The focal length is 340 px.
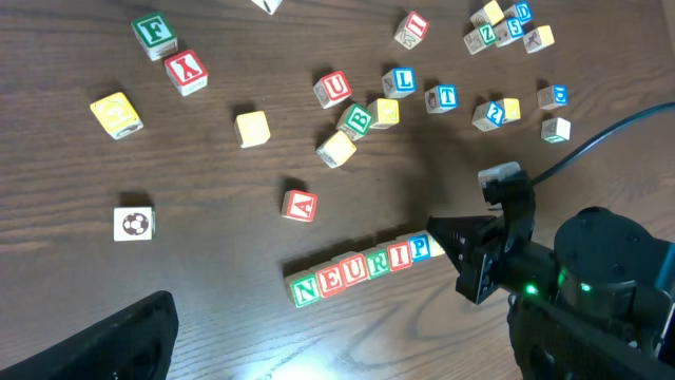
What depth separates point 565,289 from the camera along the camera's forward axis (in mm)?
258

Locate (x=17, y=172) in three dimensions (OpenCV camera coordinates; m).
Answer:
(-0.298, -0.016, 0.313)

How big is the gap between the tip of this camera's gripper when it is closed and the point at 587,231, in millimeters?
240

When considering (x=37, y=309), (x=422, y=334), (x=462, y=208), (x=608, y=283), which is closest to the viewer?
(x=608, y=283)

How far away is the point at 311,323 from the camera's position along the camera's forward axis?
40.3 cm

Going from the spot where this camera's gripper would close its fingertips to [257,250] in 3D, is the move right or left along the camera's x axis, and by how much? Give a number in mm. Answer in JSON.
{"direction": "left", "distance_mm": 92}

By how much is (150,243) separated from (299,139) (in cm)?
19.6

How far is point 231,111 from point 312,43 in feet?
0.449

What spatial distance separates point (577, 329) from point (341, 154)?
34.2 centimetres

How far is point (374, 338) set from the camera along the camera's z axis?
1.417 ft

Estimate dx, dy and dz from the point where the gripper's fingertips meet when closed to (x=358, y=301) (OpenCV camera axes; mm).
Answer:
(23, 105, 332)

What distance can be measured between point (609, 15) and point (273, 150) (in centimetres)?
72.9

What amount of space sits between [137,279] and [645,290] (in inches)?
16.51

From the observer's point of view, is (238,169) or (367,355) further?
(367,355)

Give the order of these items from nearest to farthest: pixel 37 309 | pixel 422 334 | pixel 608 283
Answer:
pixel 608 283, pixel 37 309, pixel 422 334

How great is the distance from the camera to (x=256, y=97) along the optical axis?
1.309 ft

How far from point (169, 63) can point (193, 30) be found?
6.3 cm

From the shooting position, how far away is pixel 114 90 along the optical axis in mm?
346

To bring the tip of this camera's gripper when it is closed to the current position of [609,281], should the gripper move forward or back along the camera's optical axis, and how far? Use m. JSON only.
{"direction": "forward", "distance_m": 0.131}

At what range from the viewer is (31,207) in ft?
1.031

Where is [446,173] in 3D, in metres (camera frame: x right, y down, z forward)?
(0.153, -0.024, 0.492)

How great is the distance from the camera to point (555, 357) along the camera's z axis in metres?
0.071

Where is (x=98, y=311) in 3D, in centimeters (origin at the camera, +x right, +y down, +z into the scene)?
(-23.3, 11.7, 32.7)

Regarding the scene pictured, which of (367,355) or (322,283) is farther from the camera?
(367,355)

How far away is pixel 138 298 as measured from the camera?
13.40 inches

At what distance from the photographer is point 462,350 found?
48.0 cm
